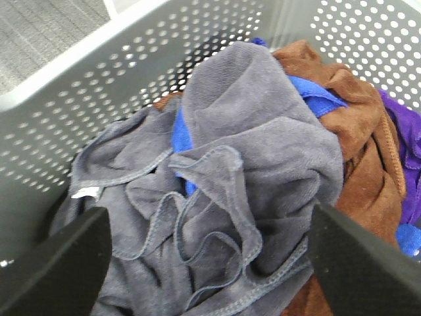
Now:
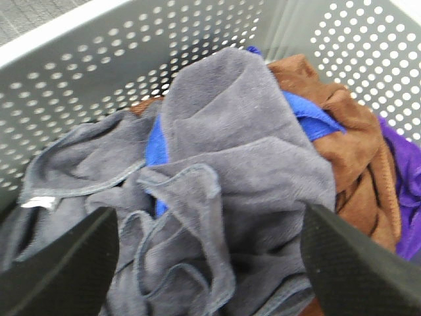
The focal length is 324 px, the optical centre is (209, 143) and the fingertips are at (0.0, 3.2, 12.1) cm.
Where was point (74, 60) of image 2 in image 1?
[107, 68]
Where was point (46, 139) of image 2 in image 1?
[86, 138]
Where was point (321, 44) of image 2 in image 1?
[320, 28]
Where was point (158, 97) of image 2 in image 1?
[176, 92]
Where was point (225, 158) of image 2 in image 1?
[243, 139]
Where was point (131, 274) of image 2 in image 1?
[172, 245]
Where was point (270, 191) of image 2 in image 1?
[284, 164]
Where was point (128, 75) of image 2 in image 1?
[150, 75]
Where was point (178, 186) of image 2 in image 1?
[205, 167]
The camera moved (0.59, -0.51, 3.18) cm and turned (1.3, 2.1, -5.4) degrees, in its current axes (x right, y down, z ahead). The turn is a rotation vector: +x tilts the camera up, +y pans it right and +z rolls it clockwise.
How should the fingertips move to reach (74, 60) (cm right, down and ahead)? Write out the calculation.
Same point in image 1: (107, 68)
Lens distortion: small
With the camera's turn undone = (107, 68) rotated by (-1.3, -2.1, 5.4) degrees = (102, 65)
Shift in x = 102 − 74 = 28 px
Pixels from centre = 102 − 209 = -107 px
Depth = (focal length × move right − pixels from centre × move ahead) ÷ shift = (324 × 0.59 − (-107) × 3.18) ÷ 28 = (191.16 − (-340.26)) ÷ 28 = 531.42 ÷ 28 = 19.0 cm
Right of the camera = (x − centre x) × depth ÷ focal length = (74 − 209) × 19.0 ÷ 324 = -7.9 cm
Down from the camera = (y − centre y) × depth ÷ focal length = (60 − 143) × 19.0 ÷ 324 = -4.9 cm
From the fingertips = (right, down, depth) − fingertips = (-7.9, -4.9, 19.0) − (0.0, 3.2, 12.1) = (-7.9, -8.1, 6.9) cm
Between the fingers? no
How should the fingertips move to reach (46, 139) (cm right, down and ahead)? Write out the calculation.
Same point in image 1: (86, 138)
Lens distortion: small
With the camera's turn undone = (86, 138) rotated by (-1.3, -2.1, 5.4) degrees = (73, 133)
Shift in x = 73 − 46 = 27 px
Pixels from centre = 73 − 209 = -136 px
Depth = (focal length × move right − pixels from centre × move ahead) ÷ shift = (324 × 0.59 − (-136) × 3.18) ÷ 27 = (191.16 − (-432.48)) ÷ 27 = 623.64 ÷ 27 = 23.1 cm
Right of the camera = (x − centre x) × depth ÷ focal length = (46 − 209) × 23.1 ÷ 324 = -11.6 cm
Down from the camera = (y − centre y) × depth ÷ focal length = (139 − 143) × 23.1 ÷ 324 = -0.3 cm
From the fingertips = (right, down, depth) − fingertips = (-11.6, -0.3, 23.1) − (0.0, 3.2, 12.1) = (-11.6, -3.5, 11.0) cm
Between the fingers? no
